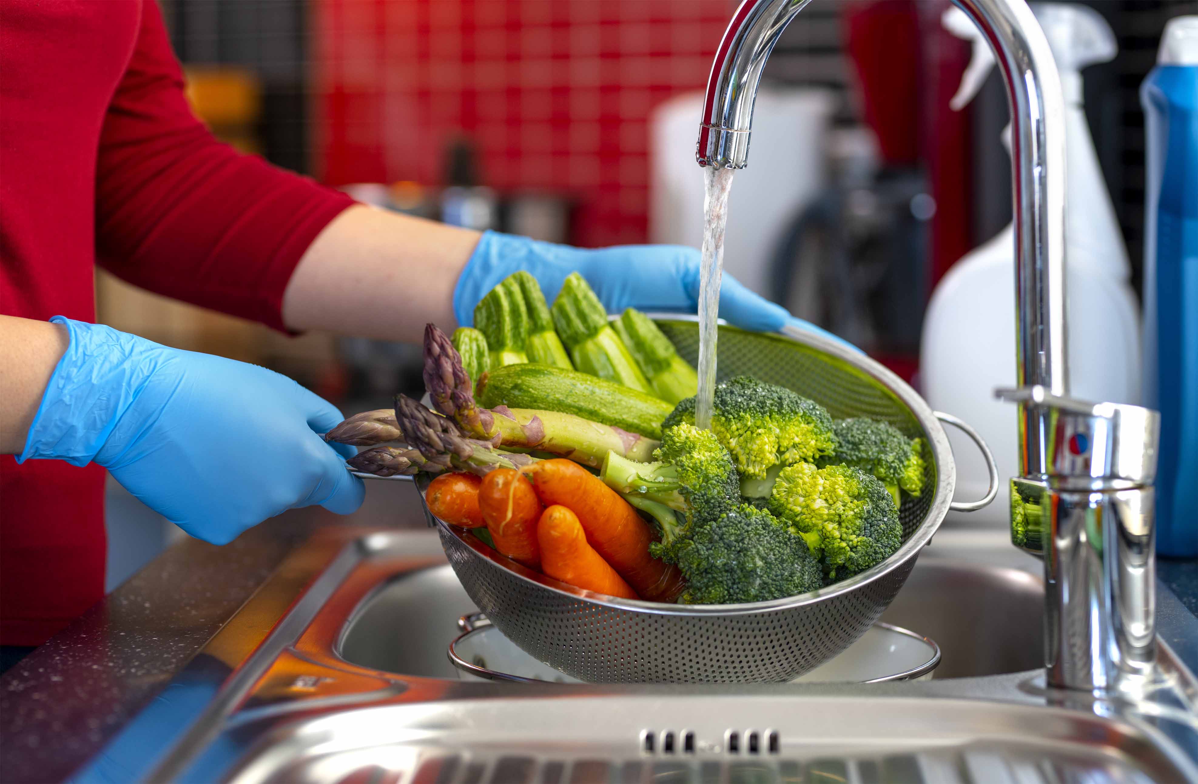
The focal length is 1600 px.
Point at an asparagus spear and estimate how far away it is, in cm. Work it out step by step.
Location: (521, 420)
Edges: (425, 375), (646, 461)
Span in the image = sqrt((646 - 425)**2 + (461 - 375)**2) = 237 px
Actual span ~ 11.1 cm
Depth = focal length * actual span / span in the image = 1600 * 11.1 / 237 = 74.9 cm
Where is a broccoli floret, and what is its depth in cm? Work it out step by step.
Location: (763, 425)
Edges: (674, 408), (835, 439)
Span in the image = sqrt((835 - 674)**2 + (439 - 408)**2) = 164 px
Actual span ~ 7.6 cm
Depth = focal length * actual span / span in the image = 1600 * 7.6 / 164 = 74.1 cm
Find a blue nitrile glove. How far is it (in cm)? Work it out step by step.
Location: (615, 281)
Edges: (471, 260), (845, 343)
Span in the image = sqrt((845 - 471)**2 + (343 - 260)**2) = 383 px
Actual span ~ 22.5 cm
Depth = focal length * actual span / span in the image = 1600 * 22.5 / 383 = 94.0 cm
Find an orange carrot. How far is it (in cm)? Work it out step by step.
Location: (606, 526)
Edges: (542, 461), (676, 598)
Span in the image = sqrt((676 - 542)**2 + (598 - 461)**2) = 192 px
Actual span ~ 8.6 cm
Depth = focal length * actual span / span in the image = 1600 * 8.6 / 192 = 71.7 cm
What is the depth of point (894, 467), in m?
0.749
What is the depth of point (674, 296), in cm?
93.8
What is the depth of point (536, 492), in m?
0.706
